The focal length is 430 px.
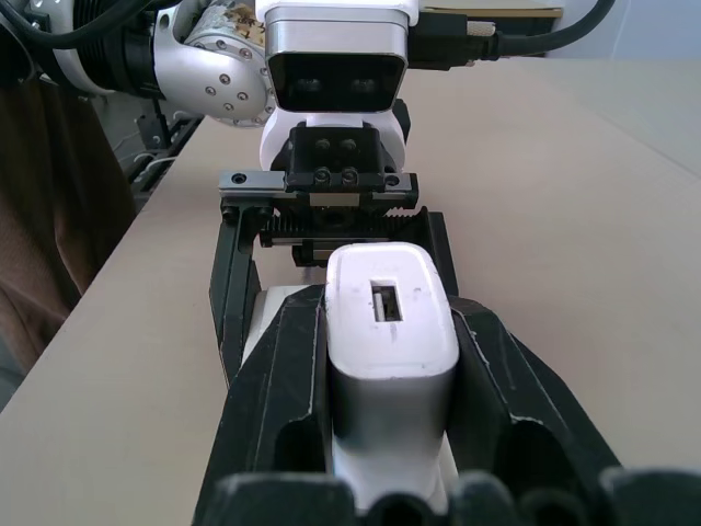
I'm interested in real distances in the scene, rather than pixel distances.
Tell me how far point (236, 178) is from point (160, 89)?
109 millimetres

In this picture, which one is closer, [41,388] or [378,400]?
[378,400]

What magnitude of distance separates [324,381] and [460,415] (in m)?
0.025

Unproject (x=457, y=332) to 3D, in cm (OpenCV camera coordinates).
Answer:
(2.0, 1.3, 7.7)

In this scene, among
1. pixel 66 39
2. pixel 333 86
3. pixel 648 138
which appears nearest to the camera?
pixel 333 86

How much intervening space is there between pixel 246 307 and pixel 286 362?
8.0 cm

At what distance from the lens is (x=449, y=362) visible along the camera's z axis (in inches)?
2.74

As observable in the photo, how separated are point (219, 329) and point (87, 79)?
0.607ft

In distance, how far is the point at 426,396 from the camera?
71 millimetres

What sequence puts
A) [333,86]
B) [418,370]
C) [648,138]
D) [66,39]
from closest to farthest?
[418,370], [333,86], [66,39], [648,138]

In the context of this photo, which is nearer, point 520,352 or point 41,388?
point 520,352

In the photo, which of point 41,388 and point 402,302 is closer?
point 402,302

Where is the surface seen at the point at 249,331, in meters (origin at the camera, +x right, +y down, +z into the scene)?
(-0.031, 0.022, 0.140)

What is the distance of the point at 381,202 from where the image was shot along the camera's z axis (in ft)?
0.532

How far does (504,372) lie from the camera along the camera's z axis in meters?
0.065

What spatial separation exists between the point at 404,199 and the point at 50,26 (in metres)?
0.198

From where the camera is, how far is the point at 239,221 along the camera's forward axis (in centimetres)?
16.0

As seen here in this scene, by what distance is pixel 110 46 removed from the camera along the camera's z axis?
218 mm

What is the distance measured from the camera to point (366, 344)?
72 mm

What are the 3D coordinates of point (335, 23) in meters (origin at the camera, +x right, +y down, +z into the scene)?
(-0.003, -0.066, 0.119)

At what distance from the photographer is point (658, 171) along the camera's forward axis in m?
0.303

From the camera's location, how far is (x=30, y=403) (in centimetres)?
16.1

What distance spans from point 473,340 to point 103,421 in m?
0.143
